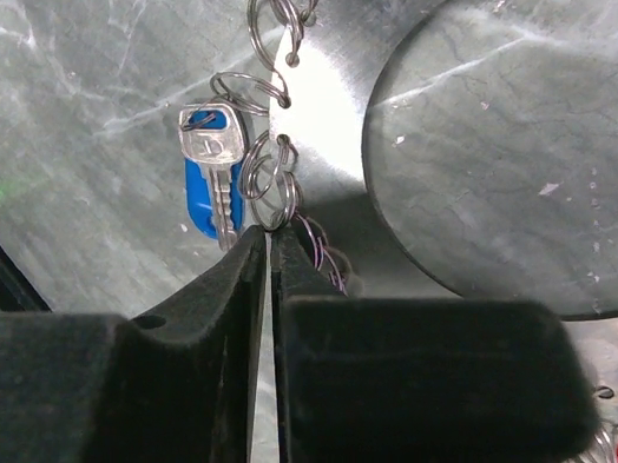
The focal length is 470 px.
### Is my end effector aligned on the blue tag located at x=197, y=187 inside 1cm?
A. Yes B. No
B

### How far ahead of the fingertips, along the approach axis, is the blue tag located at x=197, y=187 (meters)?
0.016m

